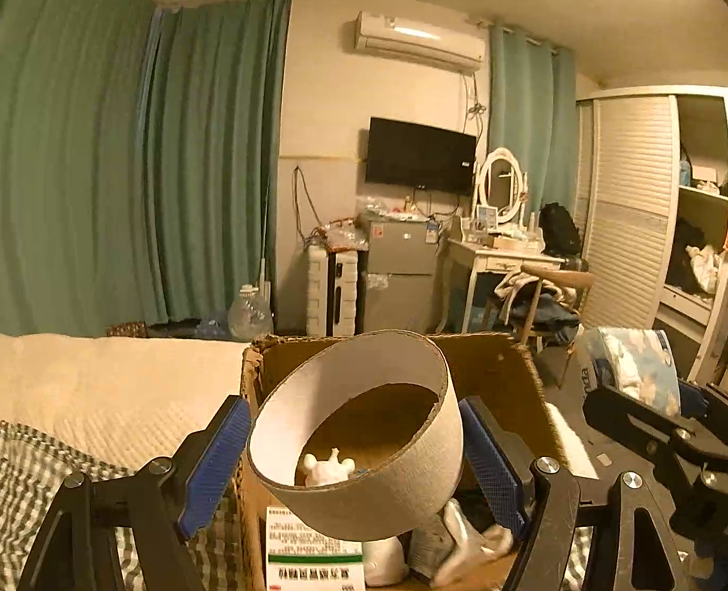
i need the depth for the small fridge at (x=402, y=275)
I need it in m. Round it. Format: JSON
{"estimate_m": 1.8}
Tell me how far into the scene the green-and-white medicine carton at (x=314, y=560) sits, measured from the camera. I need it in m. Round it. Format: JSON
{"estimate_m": 0.2}
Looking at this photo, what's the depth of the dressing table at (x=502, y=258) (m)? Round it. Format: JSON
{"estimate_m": 1.8}
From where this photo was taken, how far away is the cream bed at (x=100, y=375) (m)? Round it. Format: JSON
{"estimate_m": 0.4}
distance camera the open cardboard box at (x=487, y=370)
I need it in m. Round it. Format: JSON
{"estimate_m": 0.3}
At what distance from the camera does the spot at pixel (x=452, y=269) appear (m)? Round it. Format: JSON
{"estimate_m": 2.1}
